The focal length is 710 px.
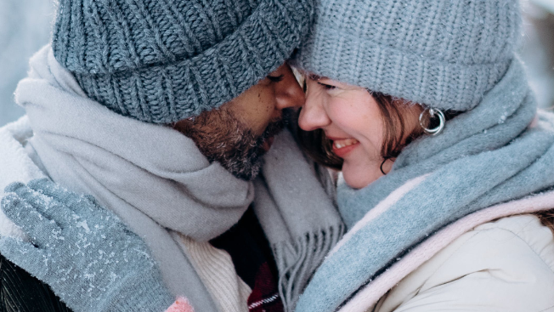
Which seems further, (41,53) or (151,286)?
(41,53)

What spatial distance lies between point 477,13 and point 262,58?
462 millimetres

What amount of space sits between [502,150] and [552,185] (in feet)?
0.46

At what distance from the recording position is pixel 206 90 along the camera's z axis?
1436 millimetres

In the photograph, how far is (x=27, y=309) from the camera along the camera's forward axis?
1.30 meters

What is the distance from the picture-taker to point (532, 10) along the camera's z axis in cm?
429

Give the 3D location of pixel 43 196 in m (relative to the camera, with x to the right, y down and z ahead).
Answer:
(-0.43, 0.08, 1.32)

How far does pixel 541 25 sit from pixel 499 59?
3.06 metres

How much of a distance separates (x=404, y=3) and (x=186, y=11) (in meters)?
0.45

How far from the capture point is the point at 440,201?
4.48 ft

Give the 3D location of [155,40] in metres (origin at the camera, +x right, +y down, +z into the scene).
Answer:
(-0.23, -0.22, 1.37)

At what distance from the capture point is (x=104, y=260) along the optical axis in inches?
50.2

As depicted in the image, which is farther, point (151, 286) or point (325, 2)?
point (325, 2)

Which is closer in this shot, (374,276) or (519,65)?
(374,276)

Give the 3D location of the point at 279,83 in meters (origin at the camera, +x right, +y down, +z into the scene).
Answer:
(0.01, -0.17, 1.68)

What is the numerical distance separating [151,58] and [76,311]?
49cm

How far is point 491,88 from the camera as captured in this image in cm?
156

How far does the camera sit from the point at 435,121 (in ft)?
5.14

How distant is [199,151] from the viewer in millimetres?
1539

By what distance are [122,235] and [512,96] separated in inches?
34.5

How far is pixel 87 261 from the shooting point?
4.16ft
